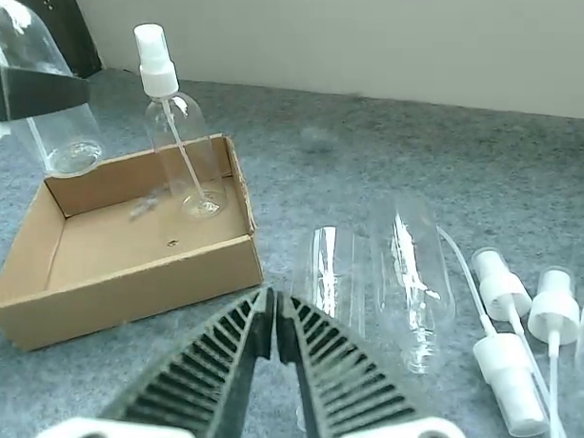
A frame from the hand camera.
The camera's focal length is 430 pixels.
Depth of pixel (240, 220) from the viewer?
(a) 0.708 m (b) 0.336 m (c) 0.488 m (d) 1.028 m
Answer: b
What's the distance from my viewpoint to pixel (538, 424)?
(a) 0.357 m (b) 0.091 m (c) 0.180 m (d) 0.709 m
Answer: c
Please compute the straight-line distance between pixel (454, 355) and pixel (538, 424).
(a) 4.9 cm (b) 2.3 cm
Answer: a
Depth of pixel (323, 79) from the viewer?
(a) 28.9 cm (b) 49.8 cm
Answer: b
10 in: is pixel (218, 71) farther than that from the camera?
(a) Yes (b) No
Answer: a
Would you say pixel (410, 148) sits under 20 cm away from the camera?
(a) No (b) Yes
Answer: a
